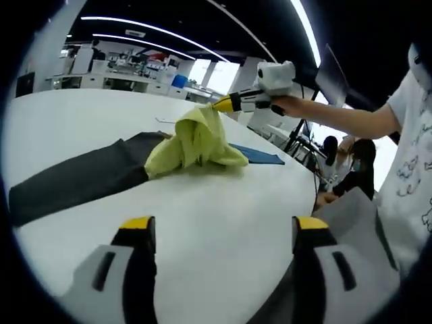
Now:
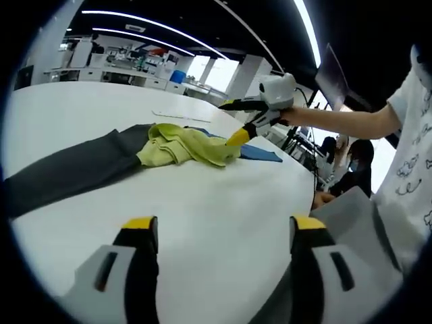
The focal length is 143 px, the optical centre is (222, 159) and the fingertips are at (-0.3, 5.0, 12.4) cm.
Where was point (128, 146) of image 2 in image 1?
[134, 154]
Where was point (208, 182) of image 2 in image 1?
[212, 188]
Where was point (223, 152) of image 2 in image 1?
[226, 156]
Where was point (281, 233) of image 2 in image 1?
[282, 234]
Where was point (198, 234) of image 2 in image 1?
[200, 237]
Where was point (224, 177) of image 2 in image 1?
[227, 183]
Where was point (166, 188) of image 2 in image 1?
[171, 194]
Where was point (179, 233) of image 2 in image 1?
[182, 237]
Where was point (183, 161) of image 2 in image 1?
[188, 166]
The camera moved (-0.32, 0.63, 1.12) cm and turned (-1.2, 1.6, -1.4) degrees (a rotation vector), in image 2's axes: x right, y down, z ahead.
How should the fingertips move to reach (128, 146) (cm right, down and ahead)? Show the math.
Match in image 1: (134, 154)
Lens distortion: too large to triangulate
Depth by eye: about 24.3 cm
Right of the camera: about -18.9 cm
Down from the camera: about -2.7 cm
From the fingertips = (right, down, depth) - fingertips = (-18.9, -2.7, 24.3) - (-0.3, 5.0, 12.4) = (-18.6, -7.7, 11.9) cm
Is that point where the fingertips would close? no
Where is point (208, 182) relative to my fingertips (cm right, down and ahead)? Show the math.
Match in image 1: (212, 188)
Lens distortion: small
Corrected for the turn = (212, 188) rotated by (1.2, -1.6, 1.4) degrees = (207, 185)
Disparity in y = 185 - 182 = 3 px, too small to triangulate
Depth by eye: about 28.0 cm
Right of the camera: about -2.6 cm
Down from the camera: about 4.6 cm
From the fingertips = (right, down, depth) - fingertips = (-2.6, 4.6, 28.0) - (-0.3, 5.0, 12.4) = (-2.3, -0.4, 15.6) cm
Is that point where the fingertips would close? no
